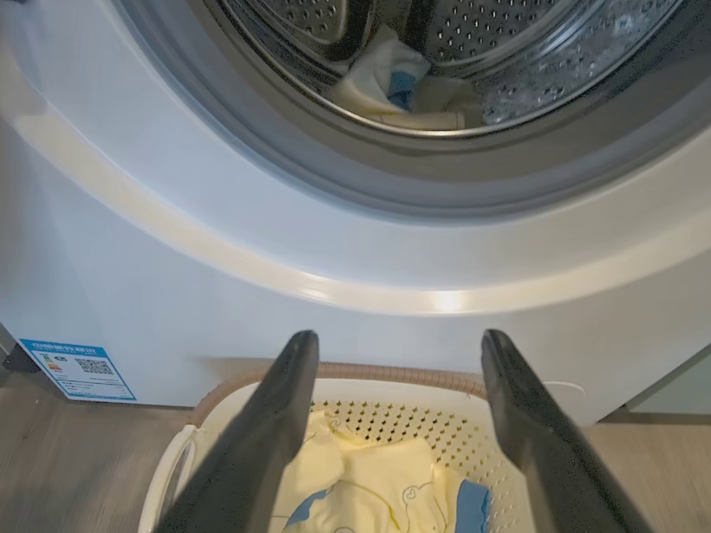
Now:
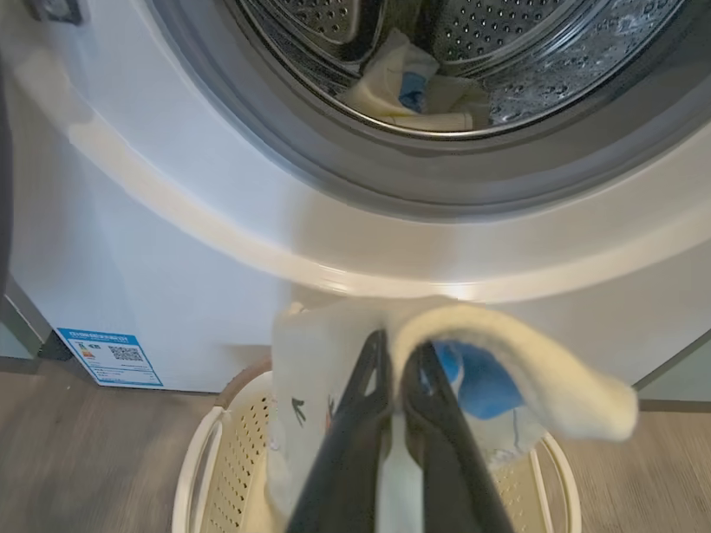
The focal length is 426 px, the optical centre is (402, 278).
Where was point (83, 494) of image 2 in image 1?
[49, 516]
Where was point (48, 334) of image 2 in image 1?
[12, 346]
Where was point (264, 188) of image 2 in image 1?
[238, 188]
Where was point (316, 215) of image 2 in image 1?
[296, 218]
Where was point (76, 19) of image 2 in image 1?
out of view
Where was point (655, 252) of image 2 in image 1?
[658, 260]
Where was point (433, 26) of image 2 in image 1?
[425, 26]
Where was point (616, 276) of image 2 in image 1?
[616, 285]
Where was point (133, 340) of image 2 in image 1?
[102, 352]
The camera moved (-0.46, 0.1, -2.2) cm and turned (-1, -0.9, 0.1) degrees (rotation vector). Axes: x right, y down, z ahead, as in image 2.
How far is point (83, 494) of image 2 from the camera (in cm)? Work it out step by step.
Match in image 1: (49, 516)
Lens distortion: too large to triangulate
Depth by eye ≈ 41.4 cm
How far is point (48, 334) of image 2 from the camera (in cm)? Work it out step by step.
Match in image 1: (12, 346)
Lens distortion: too large to triangulate
Depth by eye ≈ 36.9 cm
